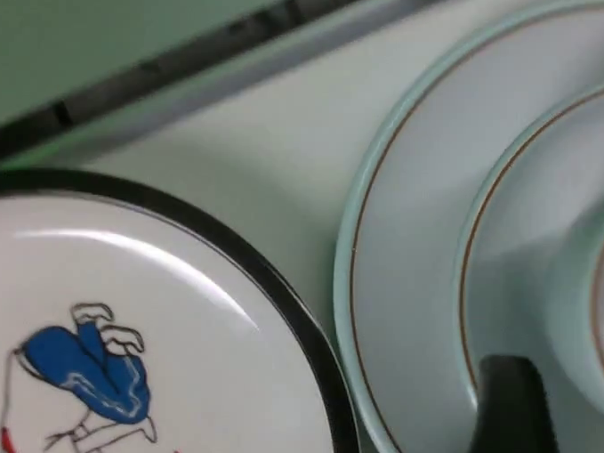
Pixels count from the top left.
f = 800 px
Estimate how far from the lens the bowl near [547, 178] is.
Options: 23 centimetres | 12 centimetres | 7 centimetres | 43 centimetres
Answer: 23 centimetres
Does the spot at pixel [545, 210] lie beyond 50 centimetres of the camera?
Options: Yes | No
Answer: No
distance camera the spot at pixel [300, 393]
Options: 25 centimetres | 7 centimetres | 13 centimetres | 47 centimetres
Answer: 25 centimetres
